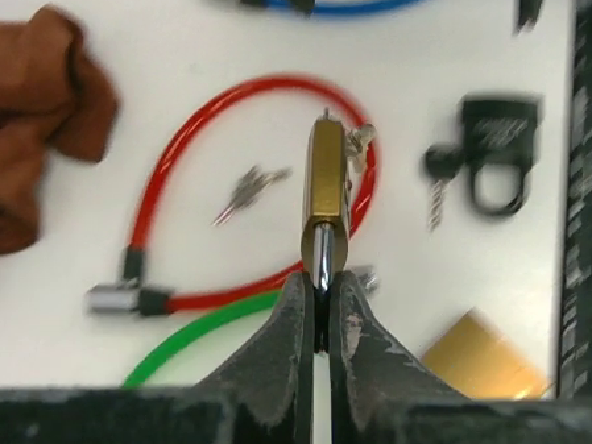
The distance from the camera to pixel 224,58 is 49.7cm.
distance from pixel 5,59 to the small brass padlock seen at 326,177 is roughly 39.7cm
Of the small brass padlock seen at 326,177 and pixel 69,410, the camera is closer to pixel 69,410.
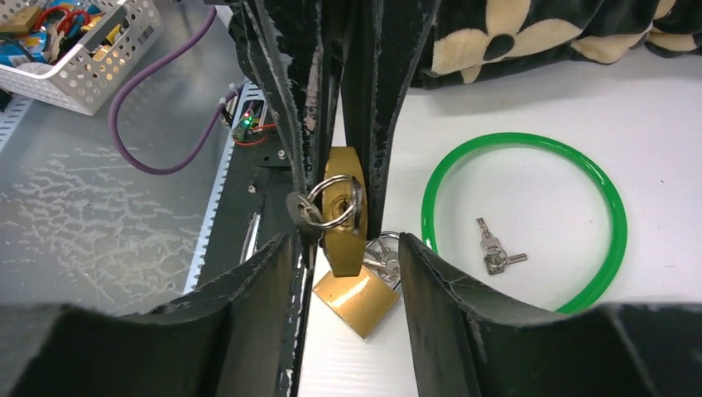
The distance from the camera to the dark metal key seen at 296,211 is 9.9cm.
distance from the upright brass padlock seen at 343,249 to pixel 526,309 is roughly 4.6cm
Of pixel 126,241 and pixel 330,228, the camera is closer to pixel 330,228.
